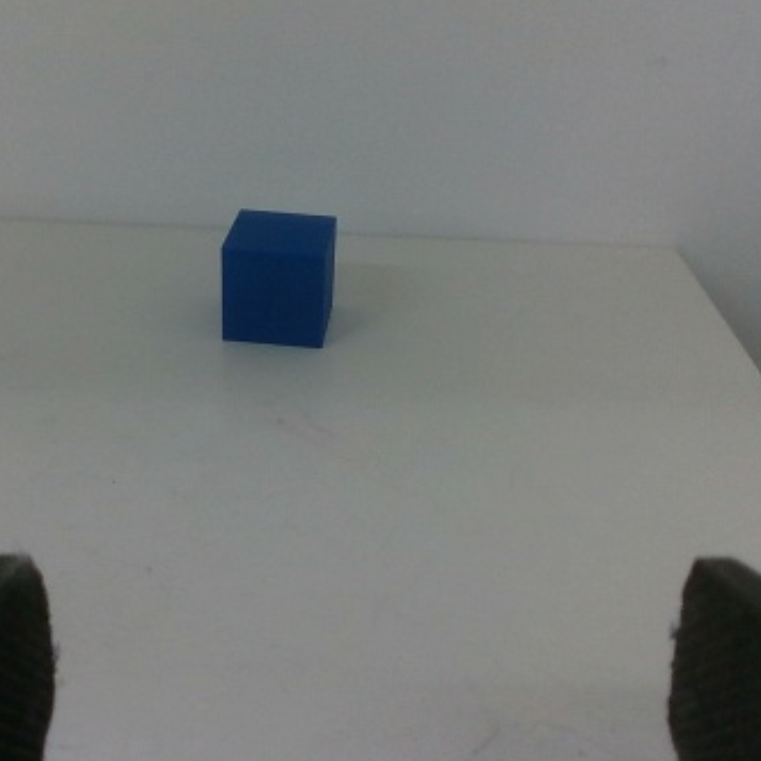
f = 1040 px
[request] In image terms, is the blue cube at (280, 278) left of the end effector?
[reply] Yep
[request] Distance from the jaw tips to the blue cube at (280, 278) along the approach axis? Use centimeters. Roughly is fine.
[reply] 37
